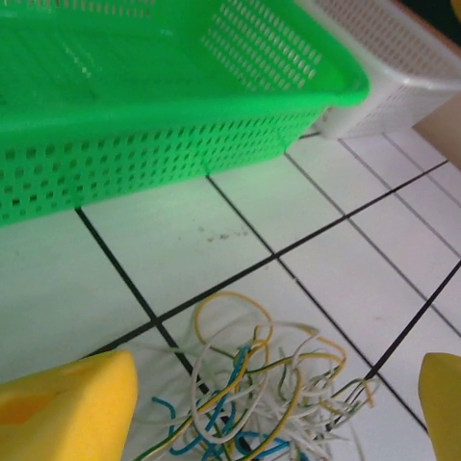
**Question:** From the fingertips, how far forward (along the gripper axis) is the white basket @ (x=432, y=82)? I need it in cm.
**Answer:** 31.8

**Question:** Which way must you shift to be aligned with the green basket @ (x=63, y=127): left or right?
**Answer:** left

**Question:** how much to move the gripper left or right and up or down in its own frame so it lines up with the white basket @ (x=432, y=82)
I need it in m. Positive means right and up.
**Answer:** (0.150, 0.041)

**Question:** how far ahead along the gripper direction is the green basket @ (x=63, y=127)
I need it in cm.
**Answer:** 6.2

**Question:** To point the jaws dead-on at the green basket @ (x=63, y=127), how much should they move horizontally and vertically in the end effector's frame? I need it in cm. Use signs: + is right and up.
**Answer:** (-7.3, 4.7)

